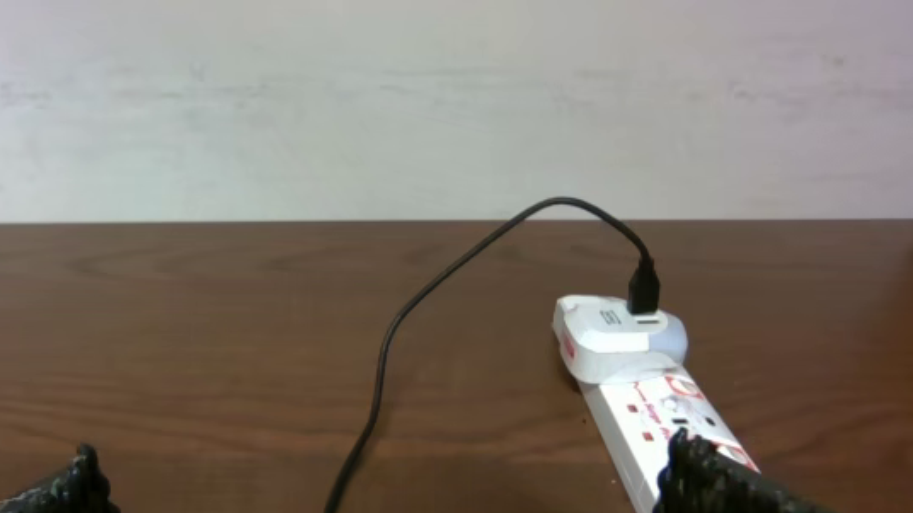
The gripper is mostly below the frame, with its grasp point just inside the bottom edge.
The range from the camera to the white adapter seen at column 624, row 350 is 12.5 inches.
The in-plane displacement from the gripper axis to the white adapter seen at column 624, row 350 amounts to 5.6 inches right and 3.3 inches down.
